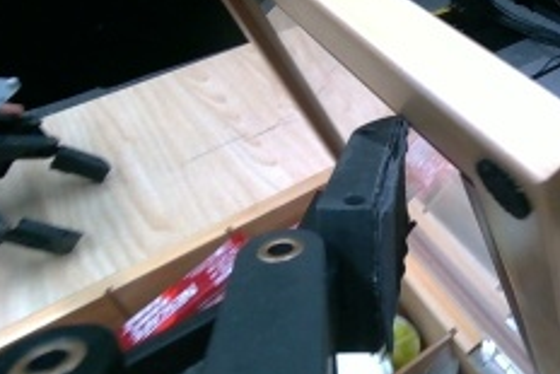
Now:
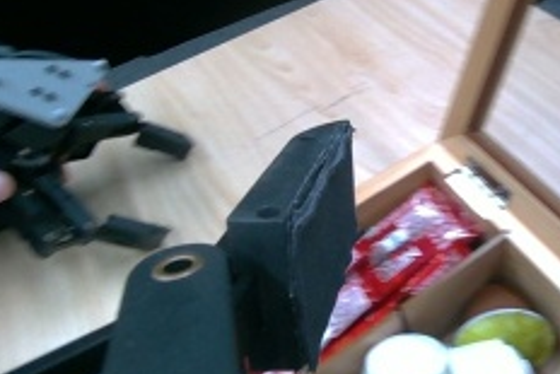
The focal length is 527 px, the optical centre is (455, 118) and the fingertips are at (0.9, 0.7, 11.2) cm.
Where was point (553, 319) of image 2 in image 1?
[419, 326]
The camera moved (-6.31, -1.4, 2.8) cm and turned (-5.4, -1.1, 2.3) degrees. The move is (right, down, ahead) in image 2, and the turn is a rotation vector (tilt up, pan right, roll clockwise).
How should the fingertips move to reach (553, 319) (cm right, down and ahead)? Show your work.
In image 1: (419, 326)
Lens distortion: small
Corrected for the turn = (419, 326) rotated by (5.4, 1.1, -2.3) degrees = (437, 271)
Disparity in x = 437 − 553 = -116 px
Pixels from centre = 437 − 455 = -18 px
Depth = (focal length × move right − pixels from centre × move ahead) / disparity = (527 × (-6.31) − (-18) × 2.8) / (-116) = (-3325.37 − (-50.4)) / (-116) = -3274.97 / (-116) = 28.2 cm
Right of the camera = (x − centre x) × depth / focal length = (553 − 455) × 28.2 / 527 = 5.2 cm
Down from the camera = (y − centre y) × depth / focal length = (319 − 118) × 28.2 / 527 = 10.8 cm
From the fingertips = (right, down, depth) − fingertips = (5.2, 10.8, 28.2) − (0.9, 0.7, 11.2) = (4.3, 10.1, 17.0) cm
Between the fingers? no
